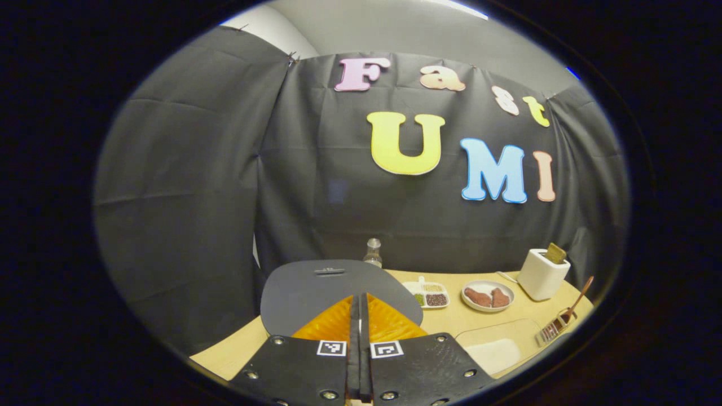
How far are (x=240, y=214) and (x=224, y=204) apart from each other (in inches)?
4.34

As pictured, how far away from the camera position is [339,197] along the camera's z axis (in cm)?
79.3

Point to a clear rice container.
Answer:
(496, 350)

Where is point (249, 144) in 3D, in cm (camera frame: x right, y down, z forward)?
(-56.7, -35.3, 73.9)

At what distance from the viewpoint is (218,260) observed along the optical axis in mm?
578

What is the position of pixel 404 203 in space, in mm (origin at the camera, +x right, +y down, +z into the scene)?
(183, -10, 759)

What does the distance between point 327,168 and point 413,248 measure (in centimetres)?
57.2

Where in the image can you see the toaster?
(543, 275)

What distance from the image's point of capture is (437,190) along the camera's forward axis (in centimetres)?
73.5

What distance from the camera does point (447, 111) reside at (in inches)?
28.29

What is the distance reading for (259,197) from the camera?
83.2cm

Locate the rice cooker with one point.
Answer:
(333, 285)

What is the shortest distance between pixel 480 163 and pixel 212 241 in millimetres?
1265

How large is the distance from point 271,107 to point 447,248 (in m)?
1.289

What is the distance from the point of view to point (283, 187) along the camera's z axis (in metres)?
0.821

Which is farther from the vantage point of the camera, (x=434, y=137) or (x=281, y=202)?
(x=281, y=202)

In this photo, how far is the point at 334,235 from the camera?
814 mm

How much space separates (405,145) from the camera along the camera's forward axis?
75.4 cm

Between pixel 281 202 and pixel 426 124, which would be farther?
pixel 281 202
